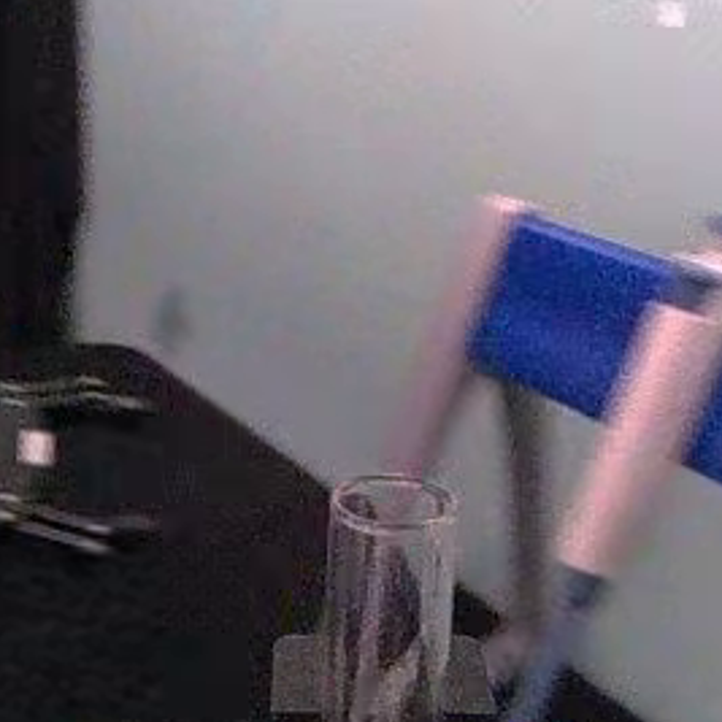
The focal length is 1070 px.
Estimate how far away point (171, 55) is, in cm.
92.3
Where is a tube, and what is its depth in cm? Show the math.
Position in the image: (393, 525)
Endpoints: (325, 678), (441, 683)
Size in the image = sqrt((441 - 325)^2 + (683 - 678)^2) = 116 px
Physical size ≈ 1.5 cm
Distance from the camera = focal length * physical size / size in the image = 1070 * 1.5 / 116 = 13.8 cm
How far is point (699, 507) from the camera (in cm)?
53.1
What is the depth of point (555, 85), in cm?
58.1
